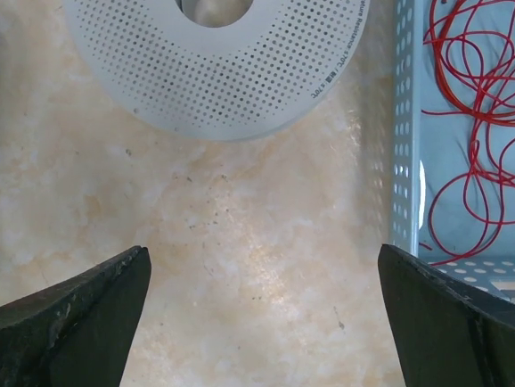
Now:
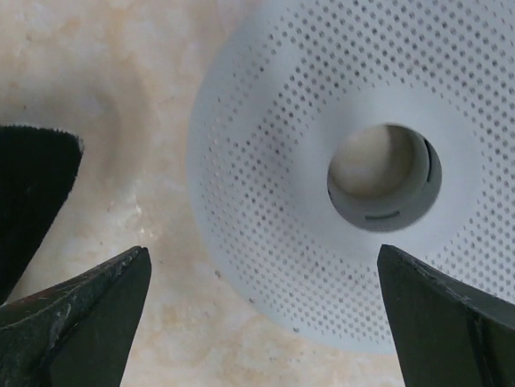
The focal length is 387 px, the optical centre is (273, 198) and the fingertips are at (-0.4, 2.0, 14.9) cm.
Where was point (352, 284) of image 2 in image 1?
[211, 74]
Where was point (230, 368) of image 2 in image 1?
[156, 248]
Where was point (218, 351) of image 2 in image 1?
[142, 232]
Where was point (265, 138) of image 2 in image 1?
out of view
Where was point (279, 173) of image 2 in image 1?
out of view
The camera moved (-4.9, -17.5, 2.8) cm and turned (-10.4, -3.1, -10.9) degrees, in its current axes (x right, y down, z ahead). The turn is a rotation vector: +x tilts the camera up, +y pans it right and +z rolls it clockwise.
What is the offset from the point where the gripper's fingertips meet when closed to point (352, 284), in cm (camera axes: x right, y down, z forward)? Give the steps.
Same point in image 1: (211, 74)
Lens distortion: small
With the camera's turn undone = (211, 74) rotated by (10.4, 3.1, 10.9) degrees = (261, -16)
Shift in y = -16 - 284 = -300 px
Pixels from centre = -16 - 198 = -214 px
Depth = (focal length * move down - pixels from centre * move ahead) / shift = (387 * (-17.5) - (-214) * 2.8) / (-300) = (-6772.5 - (-599.2)) / (-300) = -6173.3 / (-300) = 20.6 cm
Right of the camera = (x - centre x) * depth / focal length = (352 - 273) * 20.6 / 387 = 4.2 cm
Down from the camera = (y - centre y) * depth / focal length = (284 - 198) * 20.6 / 387 = 4.6 cm
Offset = (right, down, depth) - fingertips = (4.2, 4.6, 20.6) - (-0.4, 2.0, 14.9) = (4.6, 2.6, 5.7) cm
Would closing now pinch that exact spot? no
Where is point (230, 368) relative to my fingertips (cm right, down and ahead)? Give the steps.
Same point in image 1: (156, 248)
Lens distortion: small
With the camera's turn undone = (156, 248) rotated by (10.4, 3.1, 10.9) degrees = (178, 157)
Shift in y = 157 - 368 = -211 px
Pixels from centre = 157 - 198 = -41 px
Depth = (focal length * move down - pixels from centre * move ahead) / shift = (387 * (-17.5) - (-41) * 2.8) / (-211) = (-6772.5 - (-114.8)) / (-211) = -6657.7 / (-211) = 31.6 cm
Right of the camera = (x - centre x) * depth / focal length = (230 - 273) * 31.6 / 387 = -3.5 cm
Down from the camera = (y - centre y) * depth / focal length = (368 - 198) * 31.6 / 387 = 13.9 cm
Offset = (right, down, depth) - fingertips = (-3.5, 13.9, 31.6) - (-0.4, 2.0, 14.9) = (-3.1, 11.9, 16.7) cm
Would closing now pinch that exact spot? no
